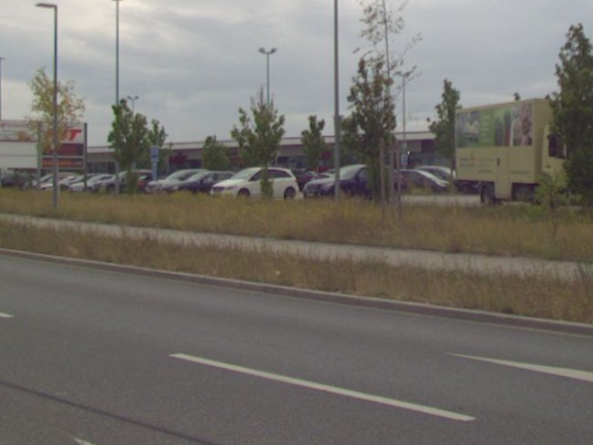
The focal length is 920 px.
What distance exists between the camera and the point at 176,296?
1241 cm

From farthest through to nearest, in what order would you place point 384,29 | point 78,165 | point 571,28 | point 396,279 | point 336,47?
point 78,165
point 336,47
point 571,28
point 384,29
point 396,279

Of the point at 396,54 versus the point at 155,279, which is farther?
the point at 396,54

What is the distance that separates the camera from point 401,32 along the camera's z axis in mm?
20853

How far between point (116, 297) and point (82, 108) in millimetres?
26544

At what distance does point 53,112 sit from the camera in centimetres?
3129

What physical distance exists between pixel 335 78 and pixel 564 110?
9899 mm

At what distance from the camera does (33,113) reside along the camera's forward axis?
36321 millimetres

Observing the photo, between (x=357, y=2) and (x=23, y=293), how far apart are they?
1135 centimetres

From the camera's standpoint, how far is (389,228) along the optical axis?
20.2 meters

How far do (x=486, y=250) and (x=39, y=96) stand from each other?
2441cm

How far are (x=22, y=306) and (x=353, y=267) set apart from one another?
5589mm

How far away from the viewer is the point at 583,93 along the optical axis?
23.9 metres

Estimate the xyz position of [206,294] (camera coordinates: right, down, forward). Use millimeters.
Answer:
(-1218, 940, 12652)

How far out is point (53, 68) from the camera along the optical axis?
31.3m

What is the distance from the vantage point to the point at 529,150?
27.6m

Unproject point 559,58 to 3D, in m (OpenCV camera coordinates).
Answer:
(6.96, -4.21, 23.83)

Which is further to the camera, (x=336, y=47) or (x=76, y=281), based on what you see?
(x=336, y=47)

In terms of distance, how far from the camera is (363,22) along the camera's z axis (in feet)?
69.3

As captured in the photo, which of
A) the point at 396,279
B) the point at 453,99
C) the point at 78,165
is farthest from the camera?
the point at 78,165

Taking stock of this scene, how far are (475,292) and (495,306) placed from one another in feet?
1.50

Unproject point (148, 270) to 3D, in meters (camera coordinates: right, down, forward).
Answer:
(-2.43, 0.76, 15.30)

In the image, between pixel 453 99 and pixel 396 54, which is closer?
pixel 396 54
